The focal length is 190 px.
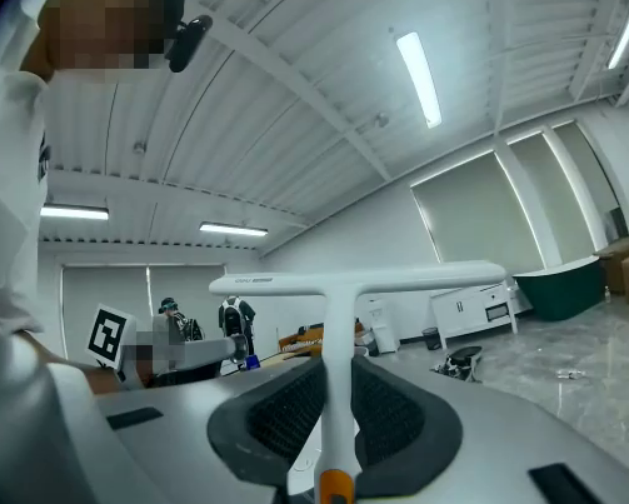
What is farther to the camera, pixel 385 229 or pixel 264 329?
pixel 264 329

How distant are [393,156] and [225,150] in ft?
7.745

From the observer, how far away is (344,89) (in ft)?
5.015

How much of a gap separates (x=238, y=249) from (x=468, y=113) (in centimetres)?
539.0

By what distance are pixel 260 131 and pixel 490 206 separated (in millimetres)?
3277

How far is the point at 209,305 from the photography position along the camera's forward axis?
3880 millimetres

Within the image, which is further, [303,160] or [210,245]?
[210,245]

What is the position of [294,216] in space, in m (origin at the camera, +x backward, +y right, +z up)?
(-3.780, -0.407, 0.704)

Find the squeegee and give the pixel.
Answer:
[337, 319]

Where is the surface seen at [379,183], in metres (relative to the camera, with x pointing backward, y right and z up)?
(-3.012, 1.090, 1.193)

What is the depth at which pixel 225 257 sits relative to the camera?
4499mm

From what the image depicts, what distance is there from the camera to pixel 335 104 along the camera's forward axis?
5.538 feet

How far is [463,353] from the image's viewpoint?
1.463 metres

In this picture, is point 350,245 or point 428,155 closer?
point 428,155

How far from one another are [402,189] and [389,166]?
1.504 ft

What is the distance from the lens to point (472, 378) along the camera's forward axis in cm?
109.1

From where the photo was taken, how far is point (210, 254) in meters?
4.219

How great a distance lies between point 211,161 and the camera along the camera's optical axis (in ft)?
6.670
